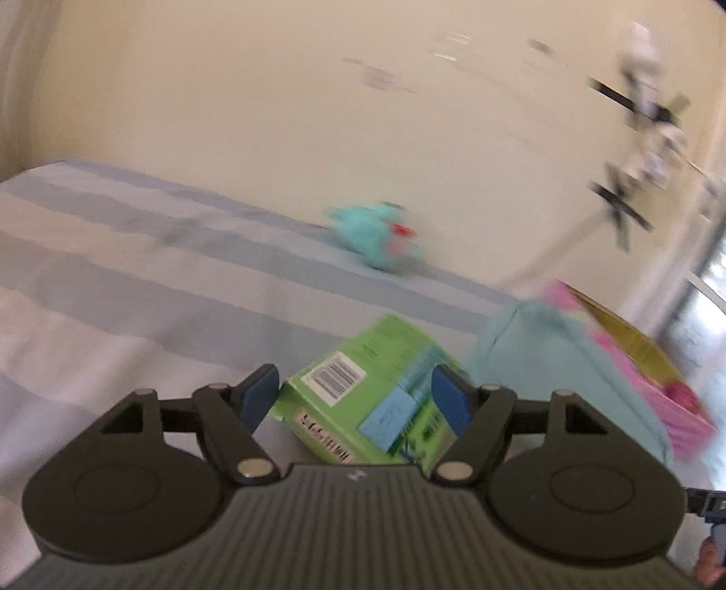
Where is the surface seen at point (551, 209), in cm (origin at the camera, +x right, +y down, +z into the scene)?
(29.9, -13.8, 44.3)

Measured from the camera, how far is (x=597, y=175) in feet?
1.36

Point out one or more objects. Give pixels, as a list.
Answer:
- window strip (708, 291)

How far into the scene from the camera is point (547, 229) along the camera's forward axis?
46.2cm

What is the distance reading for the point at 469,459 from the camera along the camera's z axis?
0.06 metres

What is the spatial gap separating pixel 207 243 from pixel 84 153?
12.21 inches

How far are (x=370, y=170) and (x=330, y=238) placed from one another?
0.10m

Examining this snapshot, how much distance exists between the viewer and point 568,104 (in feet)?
1.15

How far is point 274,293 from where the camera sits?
0.25m

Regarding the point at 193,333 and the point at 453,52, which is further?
the point at 453,52

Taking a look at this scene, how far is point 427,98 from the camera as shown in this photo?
1.141ft

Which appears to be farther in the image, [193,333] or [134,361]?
[193,333]

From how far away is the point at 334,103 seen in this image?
34.5 centimetres

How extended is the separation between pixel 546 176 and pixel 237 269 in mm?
431

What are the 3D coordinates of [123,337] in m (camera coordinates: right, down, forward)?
(-0.125, 0.020, 0.152)

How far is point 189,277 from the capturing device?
223 mm

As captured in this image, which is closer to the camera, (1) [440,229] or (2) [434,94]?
(2) [434,94]

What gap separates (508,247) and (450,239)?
0.331ft
